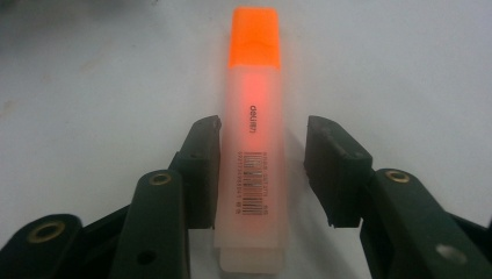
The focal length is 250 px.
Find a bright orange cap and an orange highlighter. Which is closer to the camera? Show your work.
Bright orange cap: at (255, 49), depth ~ 11.6 cm
Orange highlighter: at (252, 204), depth ~ 8.5 cm
Depths: 8.5 < 11.6
Closer to the camera: orange highlighter
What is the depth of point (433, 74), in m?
0.131
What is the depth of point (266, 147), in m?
0.094
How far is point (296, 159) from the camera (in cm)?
10.8
